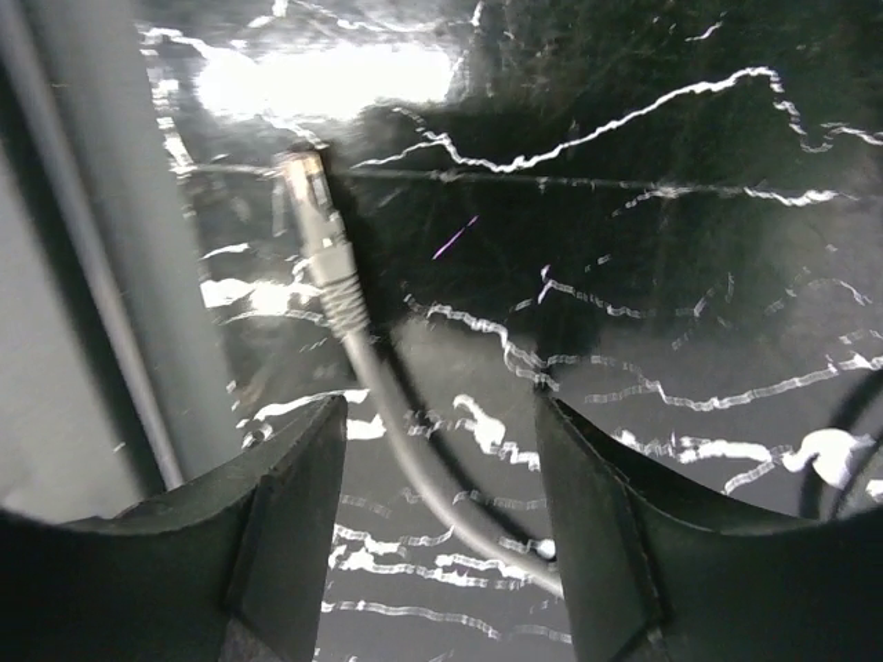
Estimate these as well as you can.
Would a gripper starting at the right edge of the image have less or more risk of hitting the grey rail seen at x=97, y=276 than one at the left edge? less
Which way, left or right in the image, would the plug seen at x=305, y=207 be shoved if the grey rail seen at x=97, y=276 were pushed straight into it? right
